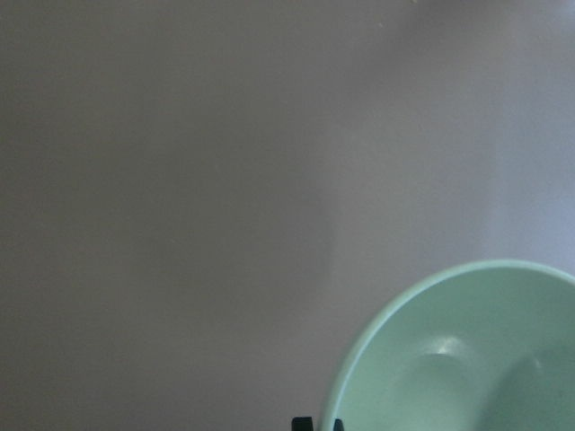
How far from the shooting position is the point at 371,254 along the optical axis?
1.041 feet

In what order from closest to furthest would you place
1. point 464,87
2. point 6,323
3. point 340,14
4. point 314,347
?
point 6,323
point 314,347
point 340,14
point 464,87

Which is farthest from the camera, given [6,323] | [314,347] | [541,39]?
[541,39]

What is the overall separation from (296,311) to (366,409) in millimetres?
104

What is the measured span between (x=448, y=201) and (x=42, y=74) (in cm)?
30.8

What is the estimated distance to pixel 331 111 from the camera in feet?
1.055

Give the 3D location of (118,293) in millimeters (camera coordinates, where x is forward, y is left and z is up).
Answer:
(259, 105, -47)

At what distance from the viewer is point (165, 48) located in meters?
0.288

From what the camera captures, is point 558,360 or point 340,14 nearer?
point 558,360

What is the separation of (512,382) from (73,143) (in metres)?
0.282

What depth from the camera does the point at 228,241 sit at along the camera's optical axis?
0.932ft

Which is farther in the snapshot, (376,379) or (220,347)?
(220,347)

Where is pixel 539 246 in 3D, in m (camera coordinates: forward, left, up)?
(0.371, -0.224, -0.025)

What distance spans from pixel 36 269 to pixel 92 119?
9.9 centimetres

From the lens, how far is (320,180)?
31.1 cm

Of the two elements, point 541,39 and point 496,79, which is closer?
point 496,79

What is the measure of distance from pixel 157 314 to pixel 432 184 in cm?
23.3

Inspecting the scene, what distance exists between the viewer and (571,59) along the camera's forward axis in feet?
1.362

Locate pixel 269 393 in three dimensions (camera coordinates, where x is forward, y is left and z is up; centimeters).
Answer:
(28.0, 1.2, -11.8)

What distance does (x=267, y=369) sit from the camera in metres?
0.282

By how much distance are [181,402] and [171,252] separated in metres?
0.095

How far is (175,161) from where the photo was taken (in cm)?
28.0

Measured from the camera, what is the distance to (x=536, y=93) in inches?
15.50
